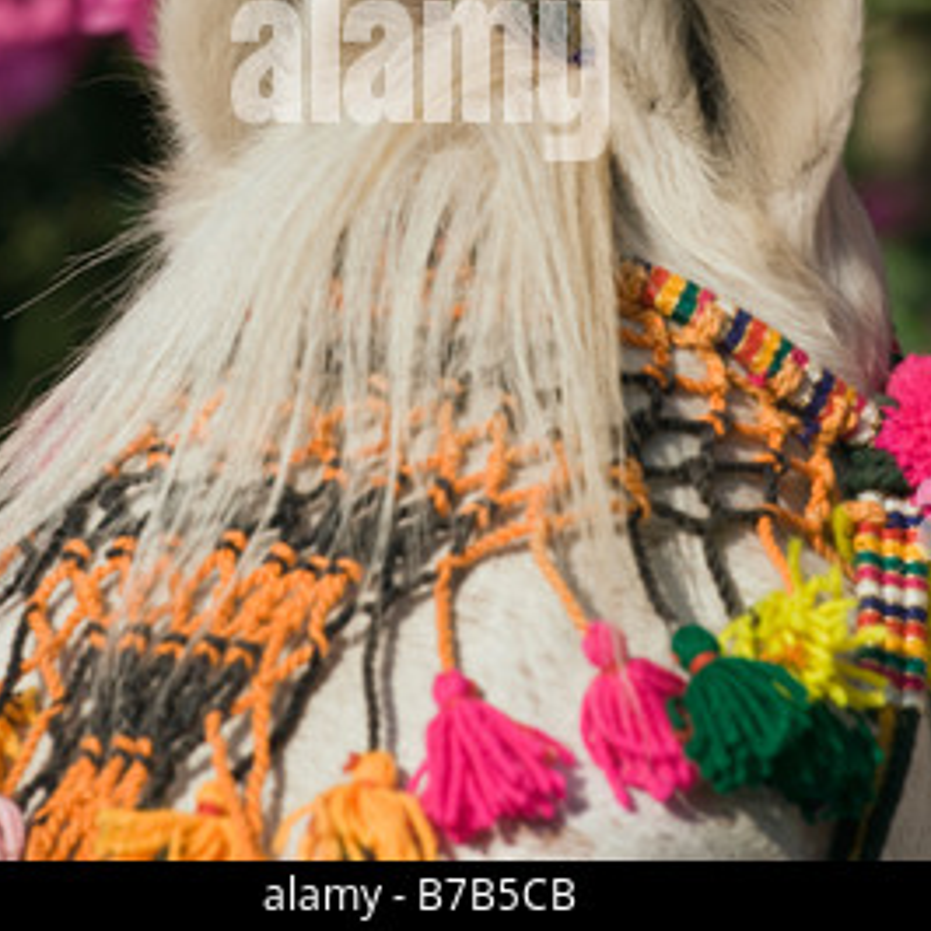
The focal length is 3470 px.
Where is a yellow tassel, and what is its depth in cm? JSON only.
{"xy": [810, 638], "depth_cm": 86.0}
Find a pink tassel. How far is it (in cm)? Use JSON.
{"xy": [631, 722], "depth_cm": 83.5}
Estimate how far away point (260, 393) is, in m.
0.896
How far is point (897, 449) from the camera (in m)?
0.927
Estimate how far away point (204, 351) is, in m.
0.916
